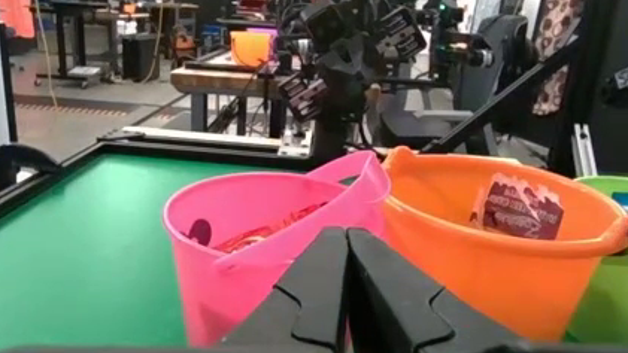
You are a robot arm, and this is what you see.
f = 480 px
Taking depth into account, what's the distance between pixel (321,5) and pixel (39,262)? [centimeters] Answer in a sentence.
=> The distance separating pixel (321,5) and pixel (39,262) is roughly 41.1 centimeters.
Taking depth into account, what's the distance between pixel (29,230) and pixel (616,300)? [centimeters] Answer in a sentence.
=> The distance separating pixel (29,230) and pixel (616,300) is roughly 54.2 centimeters.
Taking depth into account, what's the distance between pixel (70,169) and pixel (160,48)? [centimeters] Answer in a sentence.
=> The distance separating pixel (70,169) and pixel (160,48) is roughly 481.7 centimeters.
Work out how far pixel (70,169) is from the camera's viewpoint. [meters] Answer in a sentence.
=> In this image, the depth of pixel (70,169) is roughly 0.665 meters.
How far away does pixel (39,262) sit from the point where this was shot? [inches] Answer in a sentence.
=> The distance from the camera to pixel (39,262) is 17.7 inches.
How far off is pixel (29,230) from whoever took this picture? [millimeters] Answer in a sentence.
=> From where the picture was taken, pixel (29,230) is about 506 millimeters away.
